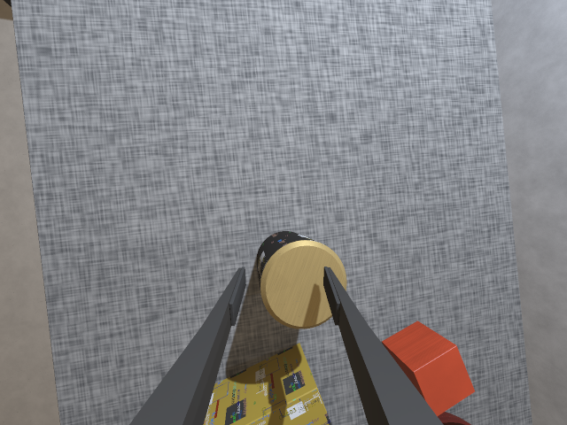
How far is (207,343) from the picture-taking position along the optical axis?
0.331 ft

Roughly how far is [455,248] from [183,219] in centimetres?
38.3

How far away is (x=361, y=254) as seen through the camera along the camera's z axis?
30.7 centimetres

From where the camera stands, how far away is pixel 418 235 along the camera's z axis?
0.320m

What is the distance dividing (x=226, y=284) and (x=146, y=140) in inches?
7.86

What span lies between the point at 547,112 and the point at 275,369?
787mm

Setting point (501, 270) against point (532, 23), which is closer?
point (501, 270)

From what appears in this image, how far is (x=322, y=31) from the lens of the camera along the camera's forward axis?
0.987 feet

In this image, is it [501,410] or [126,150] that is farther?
[501,410]

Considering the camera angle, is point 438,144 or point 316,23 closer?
point 316,23

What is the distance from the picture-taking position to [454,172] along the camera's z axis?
33.0 cm

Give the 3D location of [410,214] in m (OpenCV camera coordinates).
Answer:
(0.182, 0.003, 0.319)

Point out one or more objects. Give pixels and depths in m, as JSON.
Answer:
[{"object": "block", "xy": [431, 366], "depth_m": 0.253}, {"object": "can", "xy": [296, 279], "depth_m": 0.181}]

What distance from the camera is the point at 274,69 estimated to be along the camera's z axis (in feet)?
0.952

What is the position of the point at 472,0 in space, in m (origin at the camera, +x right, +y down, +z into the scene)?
(0.286, -0.321, 0.337)

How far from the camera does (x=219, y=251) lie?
0.913 feet

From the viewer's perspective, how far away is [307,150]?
0.972ft

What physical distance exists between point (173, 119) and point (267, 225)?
0.565ft
